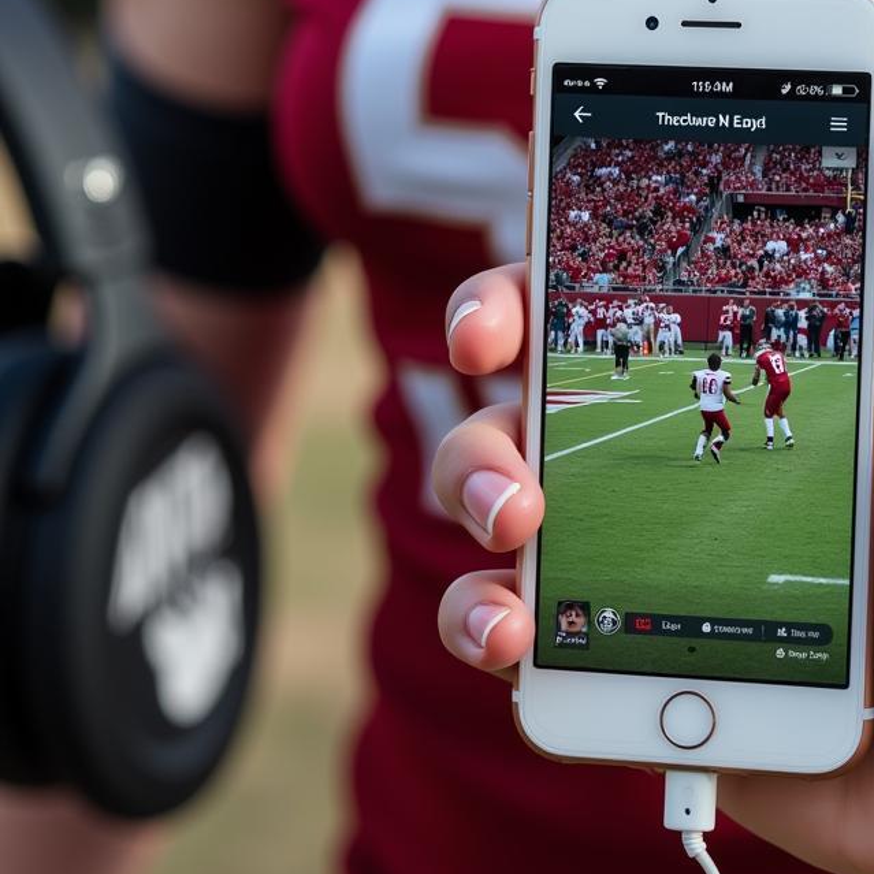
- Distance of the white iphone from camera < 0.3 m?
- No.
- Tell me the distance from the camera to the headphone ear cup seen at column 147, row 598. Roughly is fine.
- 0.61 m.
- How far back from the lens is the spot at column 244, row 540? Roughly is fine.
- 0.66 m.
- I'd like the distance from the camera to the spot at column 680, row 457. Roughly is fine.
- 0.46 m.
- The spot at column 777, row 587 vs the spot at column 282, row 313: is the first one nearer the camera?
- Yes.
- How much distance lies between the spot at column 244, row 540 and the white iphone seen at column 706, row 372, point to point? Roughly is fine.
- 0.23 m.
